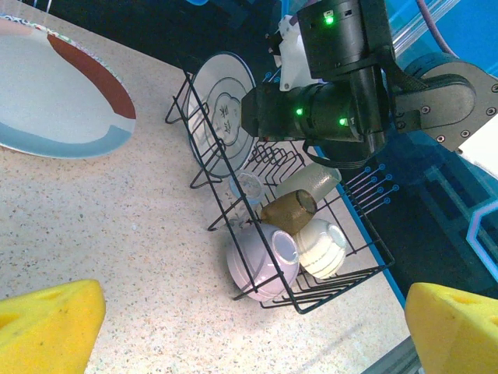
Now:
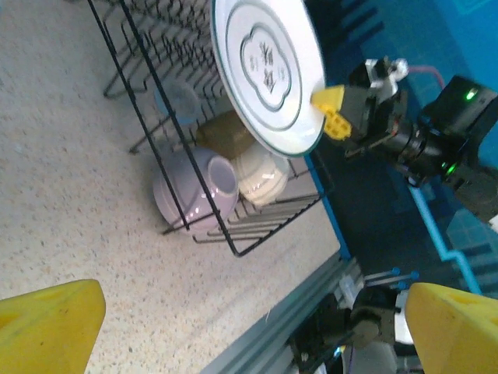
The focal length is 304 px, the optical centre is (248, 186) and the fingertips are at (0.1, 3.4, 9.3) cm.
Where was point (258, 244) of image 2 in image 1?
[319, 304]
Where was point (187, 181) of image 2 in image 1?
[254, 251]
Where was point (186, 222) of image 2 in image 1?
[254, 285]
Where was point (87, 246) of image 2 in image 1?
[176, 305]
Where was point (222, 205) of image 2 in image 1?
[285, 270]
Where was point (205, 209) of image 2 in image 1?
[270, 274]
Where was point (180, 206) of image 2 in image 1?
[249, 272]
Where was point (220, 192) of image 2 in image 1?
[283, 260]
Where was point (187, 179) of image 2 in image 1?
[254, 249]
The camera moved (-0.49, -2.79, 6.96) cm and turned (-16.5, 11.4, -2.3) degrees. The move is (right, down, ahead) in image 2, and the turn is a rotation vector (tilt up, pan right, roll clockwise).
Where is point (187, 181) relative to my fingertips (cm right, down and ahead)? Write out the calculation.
Same point in image 1: (254, 251)
Lens distortion: small
With the camera's turn undone = (254, 251) rotated by (16.5, -11.4, 2.3) degrees = (192, 161)
Parallax in y = 161 - 181 = -20 px
Pixels from centre = 161 - 186 = -25 px
Depth = (focal length * move down - pixels from centre * move ahead) / parallax = (304 * (-2.79) - (-25) * 6.96) / (-20) = (-848.16 - (-174)) / (-20) = -674.16 / (-20) = 33.7 cm
Right of the camera = (x - centre x) * depth / focal length = (187 - 248) * 33.7 / 304 = -6.8 cm
Down from the camera = (y - centre y) * depth / focal length = (181 - 186) * 33.7 / 304 = -0.6 cm
Offset = (right, down, depth) - fingertips = (-6.8, -0.6, 33.7) - (0.1, 3.4, 9.3) = (-6.9, -4.0, 24.4) cm
Between the fingers? no
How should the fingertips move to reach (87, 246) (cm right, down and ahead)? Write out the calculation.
Same point in image 1: (176, 305)
Lens distortion: small
With the camera's turn undone = (176, 305) rotated by (16.5, -11.4, 2.3) degrees = (112, 212)
Parallax in y = 212 - 246 = -34 px
Pixels from centre = 212 - 186 = 26 px
Depth = (focal length * move down - pixels from centre * move ahead) / parallax = (304 * (-2.79) - 26 * 6.96) / (-34) = (-848.16 - 180.96) / (-34) = -1029.12 / (-34) = 30.3 cm
Right of the camera: about -16.3 cm
Down from the camera: about 6.0 cm
Offset = (right, down, depth) - fingertips = (-16.3, 6.0, 30.3) - (0.1, 3.4, 9.3) = (-16.4, 2.6, 21.0) cm
Between the fingers? no
